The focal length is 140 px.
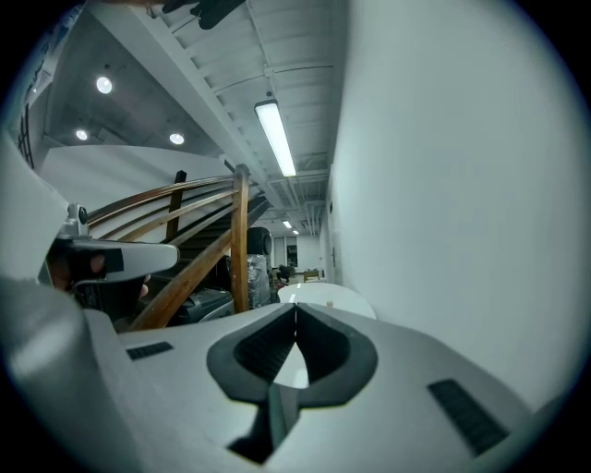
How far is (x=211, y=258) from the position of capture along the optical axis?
1.192m

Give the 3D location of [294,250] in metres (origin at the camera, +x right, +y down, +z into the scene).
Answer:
(-0.069, 0.495, 4.748)

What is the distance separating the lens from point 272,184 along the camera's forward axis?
96.38 inches

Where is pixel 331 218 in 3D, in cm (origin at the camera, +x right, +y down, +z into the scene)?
(54.0, -27.0, 205.9)

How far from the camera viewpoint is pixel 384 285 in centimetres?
54.4

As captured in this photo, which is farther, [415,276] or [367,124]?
[367,124]

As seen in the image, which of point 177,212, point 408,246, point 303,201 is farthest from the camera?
point 303,201

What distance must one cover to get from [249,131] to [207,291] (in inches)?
68.71

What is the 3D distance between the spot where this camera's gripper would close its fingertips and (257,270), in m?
1.966

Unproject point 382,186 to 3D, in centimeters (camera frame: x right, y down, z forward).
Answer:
(36.0, -20.9, 50.9)

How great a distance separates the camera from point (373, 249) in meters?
0.667

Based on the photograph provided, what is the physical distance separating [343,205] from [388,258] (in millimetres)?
818

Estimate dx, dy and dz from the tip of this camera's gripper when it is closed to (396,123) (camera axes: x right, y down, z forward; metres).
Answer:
(0.332, -0.419, 0.212)

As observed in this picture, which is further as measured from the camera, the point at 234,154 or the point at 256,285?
the point at 256,285

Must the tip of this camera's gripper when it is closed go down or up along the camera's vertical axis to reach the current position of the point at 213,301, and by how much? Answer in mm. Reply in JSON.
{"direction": "down", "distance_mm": 477}

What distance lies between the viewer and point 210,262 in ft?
3.826

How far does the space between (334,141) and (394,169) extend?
110.7cm

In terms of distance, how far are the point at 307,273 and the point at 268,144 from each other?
392.8 cm

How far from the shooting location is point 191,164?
81.13 inches

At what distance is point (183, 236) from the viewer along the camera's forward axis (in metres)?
0.805

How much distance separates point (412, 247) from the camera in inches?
14.13

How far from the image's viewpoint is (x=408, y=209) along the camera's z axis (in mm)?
365

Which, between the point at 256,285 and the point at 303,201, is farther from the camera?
the point at 303,201

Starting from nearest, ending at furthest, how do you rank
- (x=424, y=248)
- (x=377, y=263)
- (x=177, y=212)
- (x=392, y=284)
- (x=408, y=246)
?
1. (x=424, y=248)
2. (x=408, y=246)
3. (x=392, y=284)
4. (x=377, y=263)
5. (x=177, y=212)

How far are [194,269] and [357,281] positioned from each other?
1282 mm

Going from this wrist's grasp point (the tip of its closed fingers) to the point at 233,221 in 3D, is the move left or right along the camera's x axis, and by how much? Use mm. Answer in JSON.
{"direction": "left", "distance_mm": 722}

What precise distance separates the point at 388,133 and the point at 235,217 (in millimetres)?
1551
